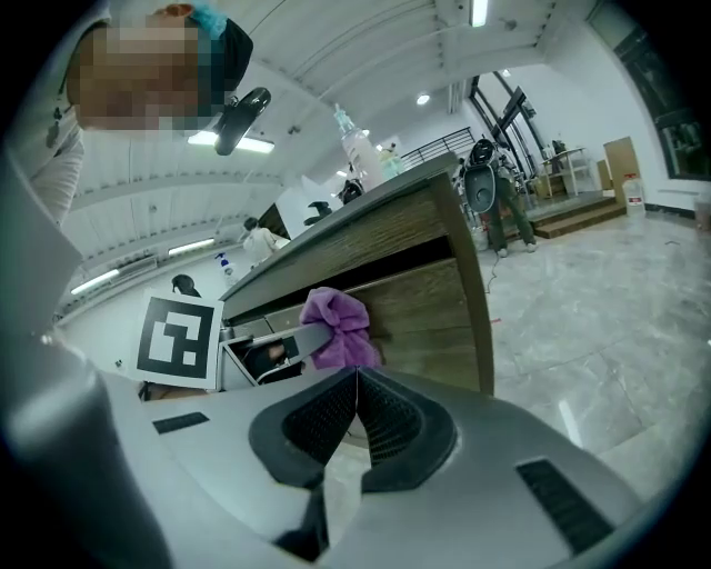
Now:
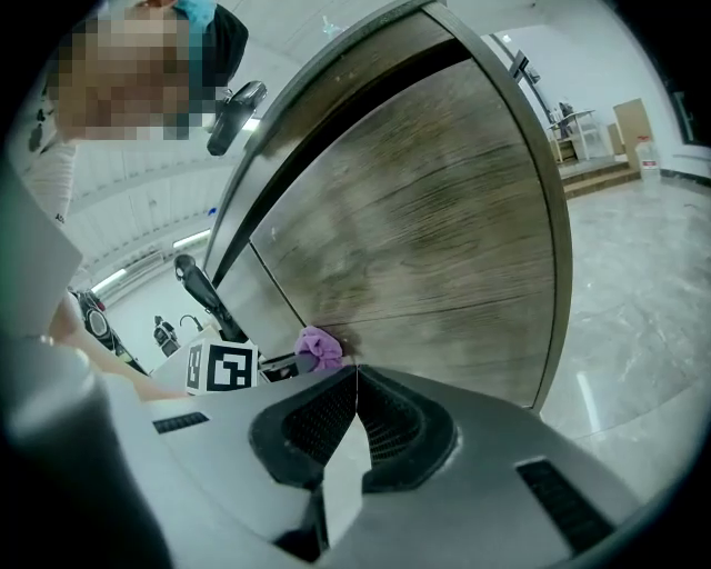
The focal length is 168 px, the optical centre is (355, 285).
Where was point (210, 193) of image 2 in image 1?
[211, 206]
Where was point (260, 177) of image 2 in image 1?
[279, 287]
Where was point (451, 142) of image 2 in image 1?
[420, 320]
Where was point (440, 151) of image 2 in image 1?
[411, 323]
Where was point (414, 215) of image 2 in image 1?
[390, 350]
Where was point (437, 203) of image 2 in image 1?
[405, 348]
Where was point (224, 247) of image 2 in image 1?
[239, 310]
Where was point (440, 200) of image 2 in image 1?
[407, 347]
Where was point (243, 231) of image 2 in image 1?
[260, 310]
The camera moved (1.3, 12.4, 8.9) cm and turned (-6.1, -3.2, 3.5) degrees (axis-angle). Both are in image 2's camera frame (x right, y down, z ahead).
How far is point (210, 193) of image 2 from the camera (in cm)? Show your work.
In image 1: (211, 206)
Lens distortion: too large to triangulate
Depth by eye ≈ 257.3 cm
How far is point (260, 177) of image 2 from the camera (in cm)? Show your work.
In image 1: (279, 287)
Lens distortion: too large to triangulate
Depth by eye ≈ 18.2 cm
